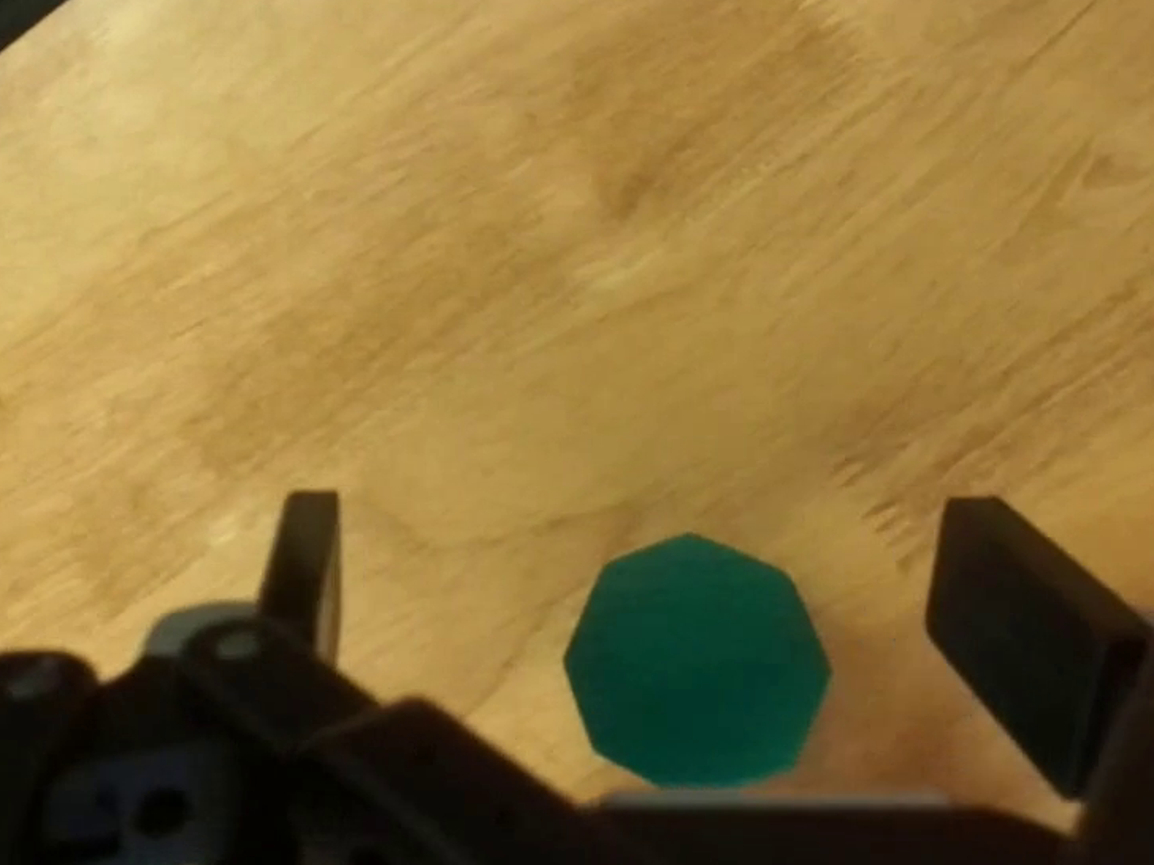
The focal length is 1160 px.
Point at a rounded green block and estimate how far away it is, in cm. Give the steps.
Position in the image: (699, 664)
Opposite edges: (581, 619), (813, 716)
Size in pixels = sqrt((813 - 581)^2 + (716 - 619)^2) = 251 px
True size ≈ 3.6 cm
Distance = focal length * true size / size in pixels = 1160 * 3.6 / 251 = 16.6 cm
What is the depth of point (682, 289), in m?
0.228
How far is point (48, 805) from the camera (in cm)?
9.4
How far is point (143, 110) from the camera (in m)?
0.280
